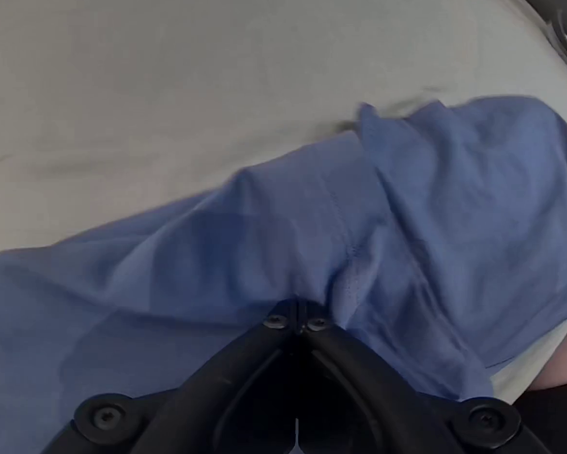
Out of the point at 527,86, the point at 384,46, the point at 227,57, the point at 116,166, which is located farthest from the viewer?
the point at 527,86

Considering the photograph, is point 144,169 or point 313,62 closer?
point 144,169

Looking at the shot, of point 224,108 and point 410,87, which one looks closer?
point 224,108

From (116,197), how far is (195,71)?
0.092 m

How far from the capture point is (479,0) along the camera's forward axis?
27.7cm

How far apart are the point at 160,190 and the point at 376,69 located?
0.546 feet

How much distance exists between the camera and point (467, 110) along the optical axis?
170mm

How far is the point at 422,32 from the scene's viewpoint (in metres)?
0.199

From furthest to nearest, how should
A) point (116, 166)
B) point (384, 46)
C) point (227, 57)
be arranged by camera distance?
1. point (384, 46)
2. point (227, 57)
3. point (116, 166)

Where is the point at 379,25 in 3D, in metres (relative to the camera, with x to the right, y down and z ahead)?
(0.086, -0.179, 0.191)

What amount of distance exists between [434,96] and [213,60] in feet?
0.531

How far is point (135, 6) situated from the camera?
0.548 feet

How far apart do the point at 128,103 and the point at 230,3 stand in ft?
0.430

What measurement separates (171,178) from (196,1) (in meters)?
0.174

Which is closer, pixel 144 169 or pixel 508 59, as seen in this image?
pixel 144 169

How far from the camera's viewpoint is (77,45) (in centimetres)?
14.7

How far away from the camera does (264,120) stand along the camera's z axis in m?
0.143

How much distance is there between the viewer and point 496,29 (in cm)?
24.4

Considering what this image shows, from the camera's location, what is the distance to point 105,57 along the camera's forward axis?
14.6 centimetres

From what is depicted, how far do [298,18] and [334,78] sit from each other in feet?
0.253

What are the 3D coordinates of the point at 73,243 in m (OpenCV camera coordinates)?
(-0.104, 0.012, 0.113)

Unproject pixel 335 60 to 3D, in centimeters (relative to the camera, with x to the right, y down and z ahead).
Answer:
(3.6, -11.6, 16.6)

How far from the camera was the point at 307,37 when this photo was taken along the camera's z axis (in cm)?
17.2
